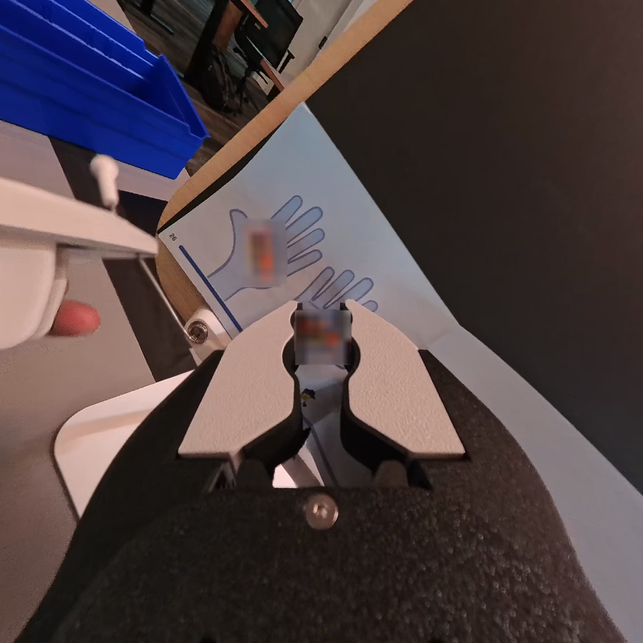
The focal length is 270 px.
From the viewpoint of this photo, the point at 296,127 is one hundred forty-three millimetres away.
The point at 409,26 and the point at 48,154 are four hundred twenty-eight millimetres apart.
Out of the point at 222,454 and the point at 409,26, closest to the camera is the point at 222,454.
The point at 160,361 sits two hundred eighty-nine millimetres from the camera.
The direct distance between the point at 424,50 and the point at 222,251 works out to one hundred forty-four millimetres.
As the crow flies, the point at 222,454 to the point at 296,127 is one hundred fifty-seven millimetres.
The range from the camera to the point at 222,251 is one hundred forty-seven millimetres.
